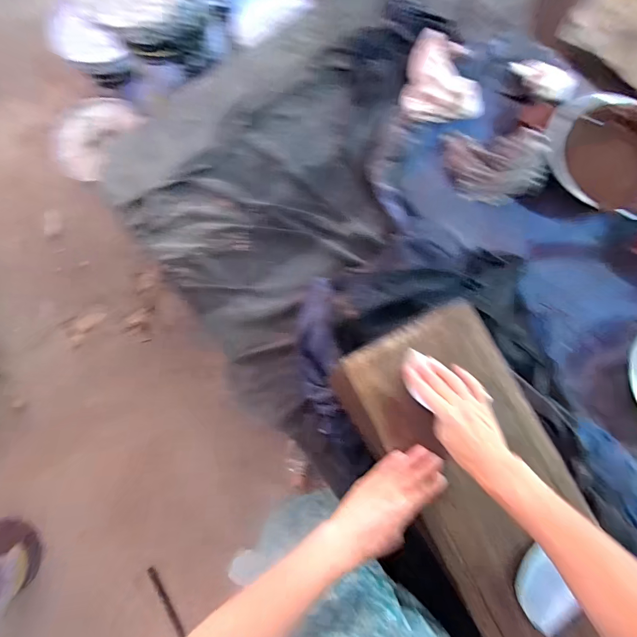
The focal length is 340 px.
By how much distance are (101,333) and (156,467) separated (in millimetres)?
552

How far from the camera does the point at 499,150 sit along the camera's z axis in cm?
69.4

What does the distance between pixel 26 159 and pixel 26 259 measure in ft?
1.574

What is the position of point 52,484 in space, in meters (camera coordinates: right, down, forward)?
(-0.942, 0.586, 1.219)

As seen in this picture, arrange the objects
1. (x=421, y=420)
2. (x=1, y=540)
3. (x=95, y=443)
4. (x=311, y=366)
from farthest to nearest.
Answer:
(x=95, y=443) → (x=1, y=540) → (x=311, y=366) → (x=421, y=420)

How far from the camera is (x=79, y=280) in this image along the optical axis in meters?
1.406

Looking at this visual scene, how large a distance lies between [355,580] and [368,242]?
1.799 ft

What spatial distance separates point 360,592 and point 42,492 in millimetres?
1286

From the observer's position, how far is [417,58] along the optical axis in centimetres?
74.2

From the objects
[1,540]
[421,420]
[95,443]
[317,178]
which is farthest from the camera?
[95,443]

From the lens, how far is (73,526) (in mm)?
1184

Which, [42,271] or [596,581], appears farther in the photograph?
[42,271]

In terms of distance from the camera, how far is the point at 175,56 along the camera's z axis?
94.1cm

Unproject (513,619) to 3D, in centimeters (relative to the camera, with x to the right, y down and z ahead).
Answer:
(26.6, 41.1, 47.0)

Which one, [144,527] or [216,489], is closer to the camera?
[144,527]

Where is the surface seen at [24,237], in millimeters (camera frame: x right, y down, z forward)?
(-1172, -324, 1372)

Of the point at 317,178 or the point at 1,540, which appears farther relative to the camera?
the point at 1,540

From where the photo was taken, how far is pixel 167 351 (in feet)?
4.450

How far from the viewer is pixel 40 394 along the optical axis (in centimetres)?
127.6

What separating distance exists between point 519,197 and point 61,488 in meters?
1.659

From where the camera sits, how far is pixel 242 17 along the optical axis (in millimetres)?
1265

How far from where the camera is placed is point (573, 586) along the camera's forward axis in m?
0.321

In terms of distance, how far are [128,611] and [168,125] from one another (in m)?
1.418
